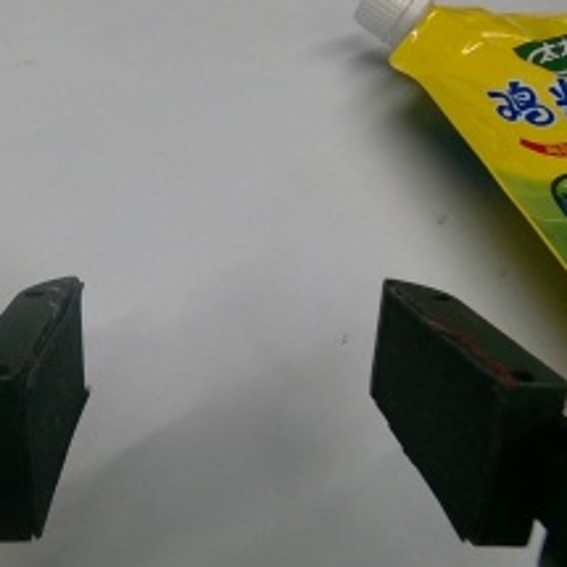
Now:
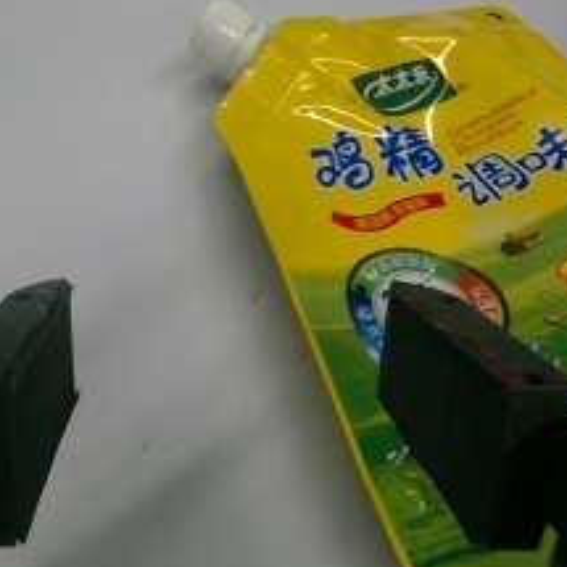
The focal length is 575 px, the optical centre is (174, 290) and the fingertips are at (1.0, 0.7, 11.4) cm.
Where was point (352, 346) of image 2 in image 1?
out of view
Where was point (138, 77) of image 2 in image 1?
[298, 53]
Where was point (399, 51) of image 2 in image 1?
[556, 28]
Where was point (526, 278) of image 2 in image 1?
out of view
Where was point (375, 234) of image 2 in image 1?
out of view
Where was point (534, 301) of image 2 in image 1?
out of view
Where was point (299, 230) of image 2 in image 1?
[493, 146]
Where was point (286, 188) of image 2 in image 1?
[472, 115]
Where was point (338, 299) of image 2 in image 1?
[549, 200]
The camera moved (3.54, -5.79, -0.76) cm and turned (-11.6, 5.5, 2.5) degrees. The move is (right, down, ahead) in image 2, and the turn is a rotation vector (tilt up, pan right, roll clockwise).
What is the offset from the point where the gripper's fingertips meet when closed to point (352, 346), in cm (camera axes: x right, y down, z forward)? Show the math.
In image 1: out of view, so can't triangulate
Depth by eye: about 14.5 cm
Right of the camera = (x - centre x) * depth / focal length = (352 - 174) * 14.5 / 575 = 4.5 cm
Down from the camera = (y - centre y) * depth / focal length = (346 - 290) * 14.5 / 575 = 1.4 cm
Offset = (right, down, depth) - fingertips = (4.5, 1.4, 14.5) - (1.0, 0.7, 11.4) = (3.5, 0.7, 3.1) cm
If I closed now, would that point be between the fingertips? no
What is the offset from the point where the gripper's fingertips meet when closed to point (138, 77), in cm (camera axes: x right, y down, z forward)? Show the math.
In image 1: (298, 53)
Lens distortion: small
Corrected for the turn = (298, 53) rotated by (11.6, -5.5, -2.5) degrees = (238, -97)
Disparity in y = -97 - 77 = -174 px
Pixels from centre = -97 - 290 = -387 px
Depth = (focal length * move down - pixels from centre * move ahead) / disparity = (575 * (-5.79) - (-387) * (-0.76)) / (-174) = (-3329.25 - 294.12) / (-174) = -3623.37 / (-174) = 20.8 cm
Right of the camera = (x - centre x) * depth / focal length = (138 - 174) * 20.8 / 575 = -1.3 cm
Down from the camera = (y - centre y) * depth / focal length = (77 - 290) * 20.8 / 575 = -7.7 cm
Offset = (right, down, depth) - fingertips = (-1.3, -7.7, 20.8) - (1.0, 0.7, 11.4) = (-2.3, -8.4, 9.4) cm
If I closed now, would that point be between the fingertips? no
